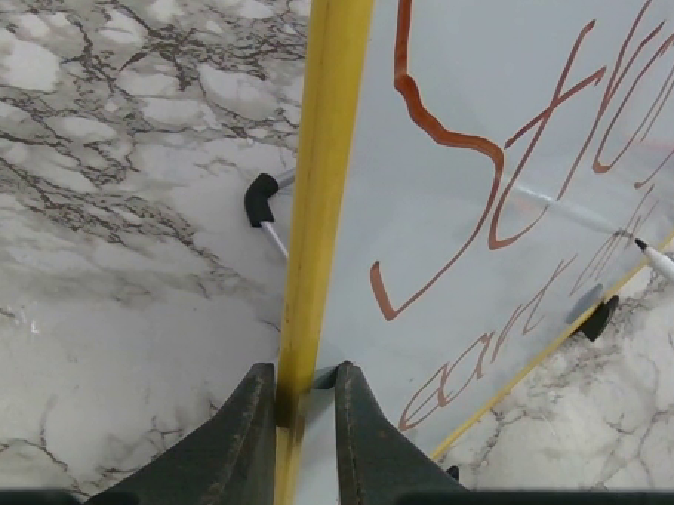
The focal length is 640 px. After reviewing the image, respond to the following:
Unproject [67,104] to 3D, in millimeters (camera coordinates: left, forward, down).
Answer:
(110, 265, -60)

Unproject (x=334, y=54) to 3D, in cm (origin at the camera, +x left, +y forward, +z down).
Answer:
(0.0, 8.3, -2.5)

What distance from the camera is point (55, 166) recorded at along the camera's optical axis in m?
0.26

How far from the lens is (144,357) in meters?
0.26

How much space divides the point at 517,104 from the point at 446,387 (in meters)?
0.12

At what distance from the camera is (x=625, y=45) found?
0.494ft

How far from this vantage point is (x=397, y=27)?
0.09 metres

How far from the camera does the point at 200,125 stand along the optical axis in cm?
29.4

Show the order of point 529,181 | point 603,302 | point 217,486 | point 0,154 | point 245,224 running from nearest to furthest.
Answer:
point 217,486
point 529,181
point 0,154
point 245,224
point 603,302

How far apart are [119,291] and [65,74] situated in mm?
92

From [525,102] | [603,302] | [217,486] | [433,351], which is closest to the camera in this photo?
[217,486]

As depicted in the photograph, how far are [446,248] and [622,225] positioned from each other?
16.2 centimetres

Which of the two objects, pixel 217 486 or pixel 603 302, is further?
pixel 603 302

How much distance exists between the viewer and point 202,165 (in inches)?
11.39

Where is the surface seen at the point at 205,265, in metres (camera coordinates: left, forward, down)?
(0.057, 0.279, 0.006)

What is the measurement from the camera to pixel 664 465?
16.26 inches

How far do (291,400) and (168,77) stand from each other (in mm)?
203

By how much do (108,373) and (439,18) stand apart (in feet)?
0.66

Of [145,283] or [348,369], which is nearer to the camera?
[348,369]

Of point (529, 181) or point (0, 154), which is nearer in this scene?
point (529, 181)

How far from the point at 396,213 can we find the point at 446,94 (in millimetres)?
23

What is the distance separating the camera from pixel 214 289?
0.914 ft

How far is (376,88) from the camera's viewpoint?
0.09 m
